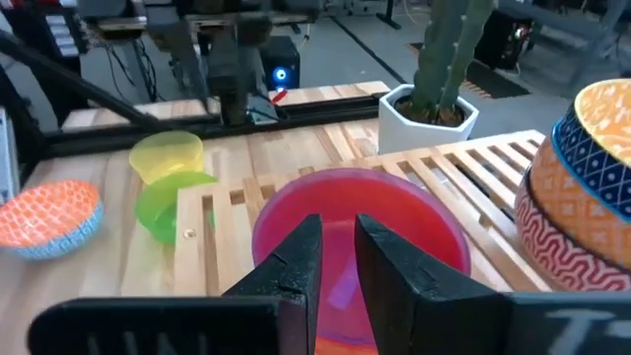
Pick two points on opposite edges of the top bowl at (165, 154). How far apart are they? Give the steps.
True size ≈ 11.9 cm
Edge pixels: (131, 164), (202, 146)
Size in pixels = √((202 - 131)² + (164 - 146)²) = 73 px
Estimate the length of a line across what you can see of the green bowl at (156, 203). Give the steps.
True size ≈ 10.3 cm
Edge pixels: (149, 230), (188, 172)
Size in pixels = √((188 - 149)² + (230 - 172)²) = 70 px
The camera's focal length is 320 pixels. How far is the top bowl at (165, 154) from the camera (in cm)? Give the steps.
Distance from the camera = focal length × true size / size in pixels = 320 × 11.9 / 73 = 52.2 cm
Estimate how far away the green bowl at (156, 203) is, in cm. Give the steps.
Distance from the camera = focal length × true size / size in pixels = 320 × 10.3 / 70 = 47.1 cm
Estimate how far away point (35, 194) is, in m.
0.458
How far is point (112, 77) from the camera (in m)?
1.751
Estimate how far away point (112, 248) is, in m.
0.441
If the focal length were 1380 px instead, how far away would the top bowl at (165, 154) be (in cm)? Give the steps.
Distance from the camera = focal length × true size / size in pixels = 1380 × 11.9 / 73 = 225.0 cm
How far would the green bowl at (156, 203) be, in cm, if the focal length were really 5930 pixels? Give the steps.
Distance from the camera = focal length × true size / size in pixels = 5930 × 10.3 / 70 = 872.6 cm
